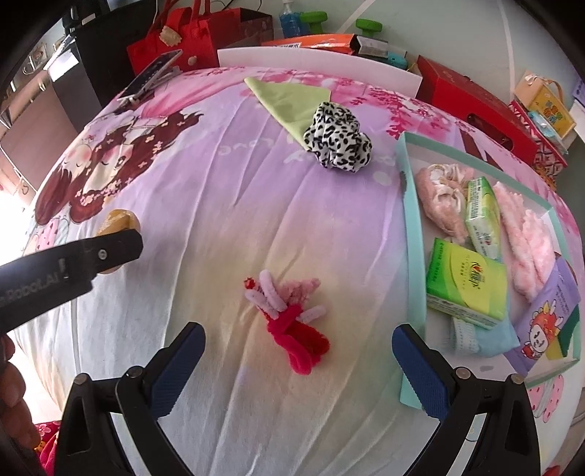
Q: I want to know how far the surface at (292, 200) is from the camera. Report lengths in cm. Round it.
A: 17 centimetres
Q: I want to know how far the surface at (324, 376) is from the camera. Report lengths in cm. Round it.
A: 12 centimetres
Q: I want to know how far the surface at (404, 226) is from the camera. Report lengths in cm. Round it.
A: 16 centimetres
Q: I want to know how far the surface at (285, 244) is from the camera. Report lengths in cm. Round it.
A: 15 centimetres
